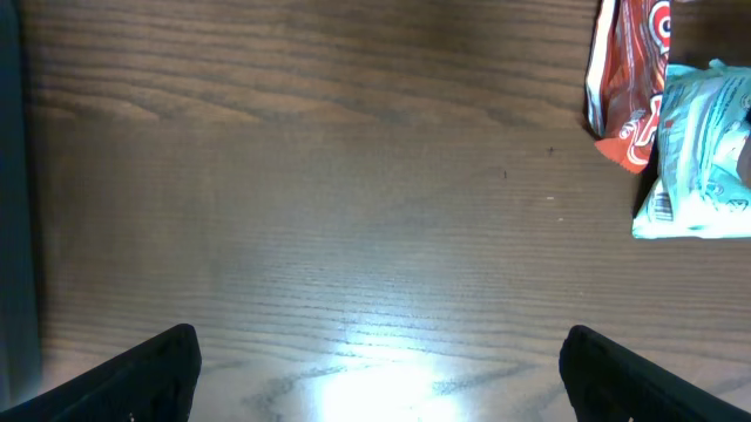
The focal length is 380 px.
- the orange-red chocolate snack wrapper near <631, 31> lateral side: right
- tool tip to the orange-red chocolate snack wrapper near <631, 31> along axis (metres): 0.23
- gripper-frame up/down to the orange-red chocolate snack wrapper near <631, 31> (metres; count up as positive): 0.07
